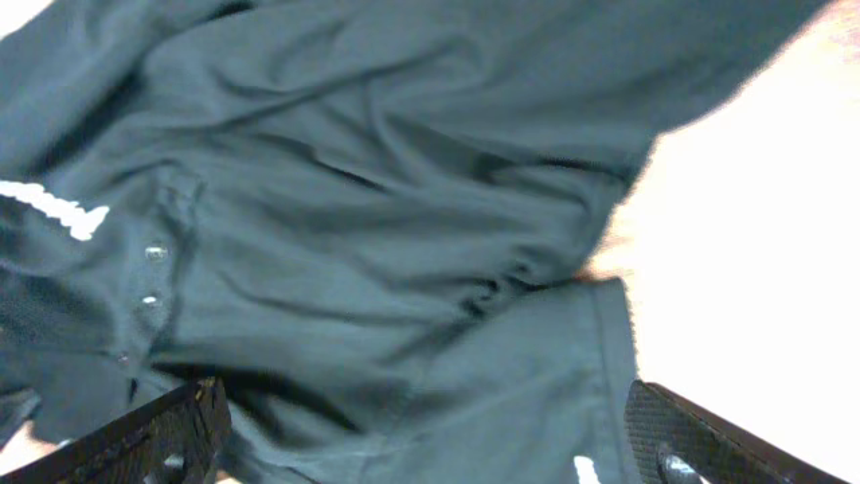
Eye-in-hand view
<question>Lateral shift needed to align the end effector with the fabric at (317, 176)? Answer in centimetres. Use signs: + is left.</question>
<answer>+5.9</answer>
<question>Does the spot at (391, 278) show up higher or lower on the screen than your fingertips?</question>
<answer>higher</answer>
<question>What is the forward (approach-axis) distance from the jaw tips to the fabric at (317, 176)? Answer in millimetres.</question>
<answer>154</answer>
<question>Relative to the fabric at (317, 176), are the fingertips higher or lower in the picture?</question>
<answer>lower</answer>
